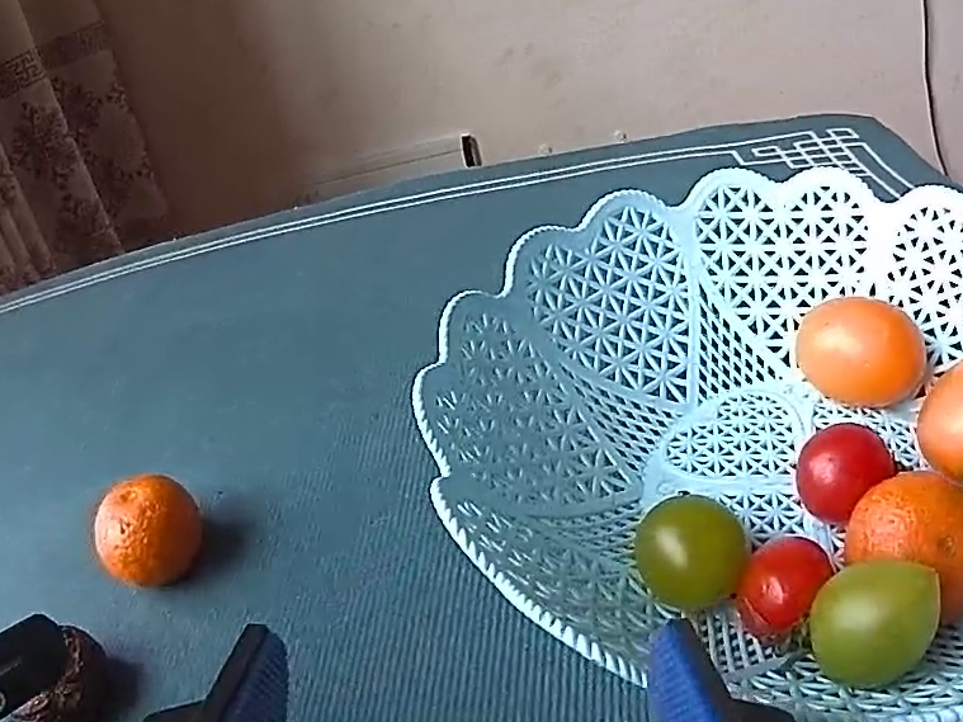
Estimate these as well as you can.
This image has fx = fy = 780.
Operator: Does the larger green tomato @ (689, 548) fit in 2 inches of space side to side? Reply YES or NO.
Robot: YES
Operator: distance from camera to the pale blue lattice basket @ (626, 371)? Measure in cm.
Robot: 26.2 centimetres
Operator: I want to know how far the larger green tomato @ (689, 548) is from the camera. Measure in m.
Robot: 0.187 metres
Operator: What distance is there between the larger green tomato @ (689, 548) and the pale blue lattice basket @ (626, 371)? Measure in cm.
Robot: 9.1 centimetres
